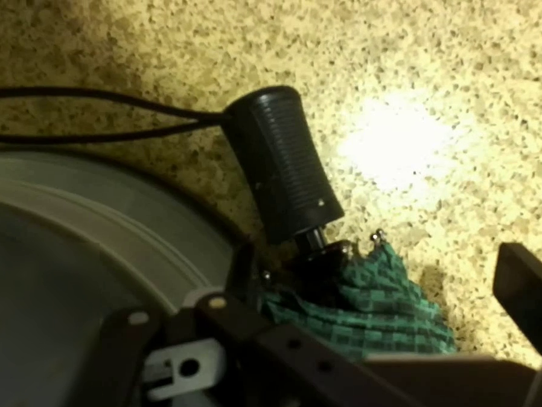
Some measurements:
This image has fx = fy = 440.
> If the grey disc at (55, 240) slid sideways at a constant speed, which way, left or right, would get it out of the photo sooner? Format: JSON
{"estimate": "left"}
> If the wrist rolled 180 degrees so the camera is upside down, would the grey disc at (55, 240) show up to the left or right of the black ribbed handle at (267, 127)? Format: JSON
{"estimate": "right"}
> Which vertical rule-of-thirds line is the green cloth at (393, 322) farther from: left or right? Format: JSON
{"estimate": "left"}
